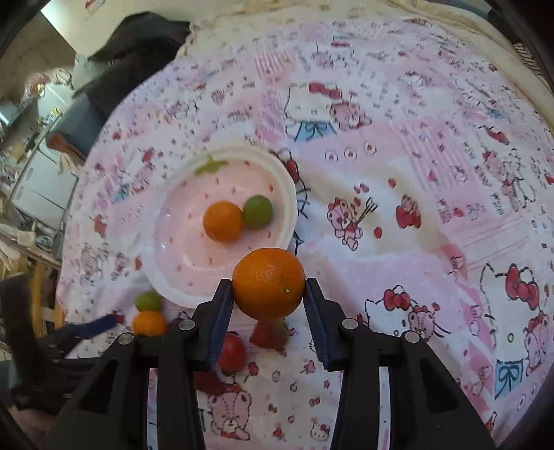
Question: What gripper opening do I need for the green fruit at (256, 210)? [inches] Reply in plain English.
Answer: Measured across, the green fruit at (256, 210) comes to 1.2 inches.

Question: How far does the camera sit from the green fruit at (256, 210)? [inches] Reply in plain English.
Answer: Measured from the camera, the green fruit at (256, 210) is 8.3 inches away.

Question: need width of the orange fruit at (268, 278)
[inches] Reply in plain English.
Answer: Edge to edge, the orange fruit at (268, 278) spans 1.5 inches.

